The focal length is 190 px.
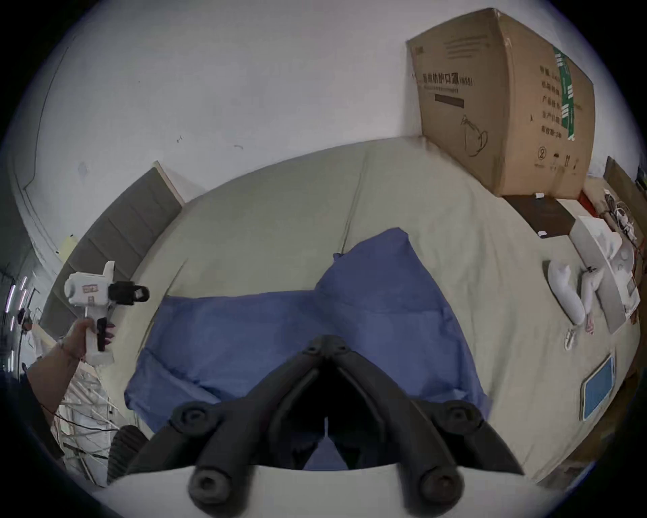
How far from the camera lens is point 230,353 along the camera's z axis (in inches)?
9.90

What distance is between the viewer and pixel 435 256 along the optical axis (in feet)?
0.943

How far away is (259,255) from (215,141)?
0.861 metres

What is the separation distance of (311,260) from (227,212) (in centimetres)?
47.7

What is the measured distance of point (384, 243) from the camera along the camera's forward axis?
12.68 inches

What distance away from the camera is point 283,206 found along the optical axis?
1.738 ft

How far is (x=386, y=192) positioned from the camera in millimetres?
446

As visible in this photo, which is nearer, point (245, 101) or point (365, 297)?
point (365, 297)

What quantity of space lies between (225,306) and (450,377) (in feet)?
1.231

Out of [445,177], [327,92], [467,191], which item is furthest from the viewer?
[327,92]

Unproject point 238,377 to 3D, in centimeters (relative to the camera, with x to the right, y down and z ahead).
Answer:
(-12.2, 16.8, 22.2)

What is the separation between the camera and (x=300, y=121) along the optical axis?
753mm

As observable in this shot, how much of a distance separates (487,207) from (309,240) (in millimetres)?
422

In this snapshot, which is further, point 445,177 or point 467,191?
point 445,177

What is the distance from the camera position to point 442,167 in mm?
481

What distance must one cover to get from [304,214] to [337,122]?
61.4 centimetres

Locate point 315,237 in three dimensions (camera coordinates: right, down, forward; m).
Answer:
(-0.016, -0.046, 0.400)

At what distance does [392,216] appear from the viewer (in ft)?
1.246

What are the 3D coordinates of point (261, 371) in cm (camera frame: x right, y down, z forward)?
(-8.5, 15.3, 22.4)

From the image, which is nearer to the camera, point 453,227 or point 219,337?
point 219,337

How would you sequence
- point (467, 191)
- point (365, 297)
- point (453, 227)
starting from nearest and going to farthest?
point (365, 297), point (453, 227), point (467, 191)

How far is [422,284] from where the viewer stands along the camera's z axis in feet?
0.844

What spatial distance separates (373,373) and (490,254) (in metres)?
0.337
